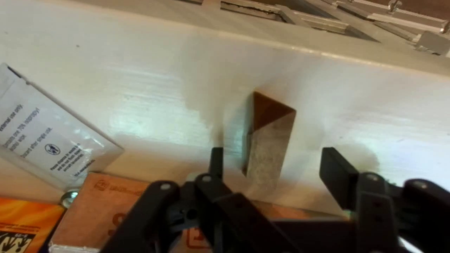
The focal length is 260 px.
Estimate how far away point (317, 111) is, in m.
0.154
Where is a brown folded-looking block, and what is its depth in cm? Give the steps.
Pixel: (271, 118)
Endpoints: (247, 137), (287, 148)
Apparent size = √((287 - 247)² + (148 - 137)²) = 41 px
Physical size ≈ 2.3 cm
Distance = focal length × physical size / apparent size = 260 × 2.3 / 41 = 14.6 cm
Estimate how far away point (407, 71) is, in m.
0.141
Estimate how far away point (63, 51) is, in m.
0.132
